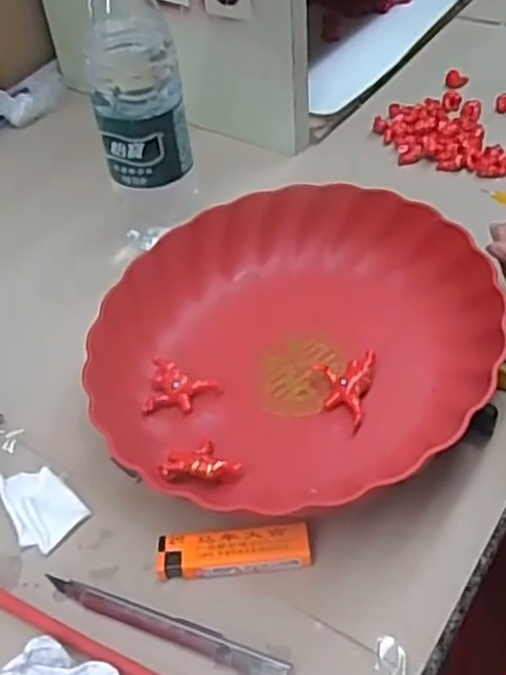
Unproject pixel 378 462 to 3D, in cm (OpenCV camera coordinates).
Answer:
(7.1, 7.1, 41.1)

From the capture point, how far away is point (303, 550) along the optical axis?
38.1 cm

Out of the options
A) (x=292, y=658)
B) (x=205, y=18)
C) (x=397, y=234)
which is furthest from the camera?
(x=205, y=18)

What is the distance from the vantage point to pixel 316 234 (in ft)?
1.704

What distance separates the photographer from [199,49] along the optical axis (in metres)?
0.655

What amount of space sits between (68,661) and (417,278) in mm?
300

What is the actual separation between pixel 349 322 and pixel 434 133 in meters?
0.261

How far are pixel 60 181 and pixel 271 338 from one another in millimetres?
311

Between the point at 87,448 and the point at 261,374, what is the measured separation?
0.380 ft

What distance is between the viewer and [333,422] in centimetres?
43.7

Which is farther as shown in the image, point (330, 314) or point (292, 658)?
point (330, 314)

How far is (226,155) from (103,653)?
47.2cm

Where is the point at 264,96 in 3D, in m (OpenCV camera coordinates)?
(0.011, -0.210, 0.648)

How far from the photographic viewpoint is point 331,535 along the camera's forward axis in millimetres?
403

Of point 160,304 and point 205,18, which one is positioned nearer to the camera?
point 160,304

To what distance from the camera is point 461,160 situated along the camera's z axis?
2.078 ft

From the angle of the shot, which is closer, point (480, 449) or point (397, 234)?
point (480, 449)

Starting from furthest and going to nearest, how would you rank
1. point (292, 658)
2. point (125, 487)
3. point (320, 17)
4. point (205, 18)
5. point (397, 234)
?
1. point (320, 17)
2. point (205, 18)
3. point (397, 234)
4. point (125, 487)
5. point (292, 658)

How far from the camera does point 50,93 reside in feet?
2.463

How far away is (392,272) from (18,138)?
423 millimetres

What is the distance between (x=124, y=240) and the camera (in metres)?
0.592

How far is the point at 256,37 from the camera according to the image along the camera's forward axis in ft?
2.031

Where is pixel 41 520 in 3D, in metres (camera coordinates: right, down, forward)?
(-0.117, 0.101, 0.412)
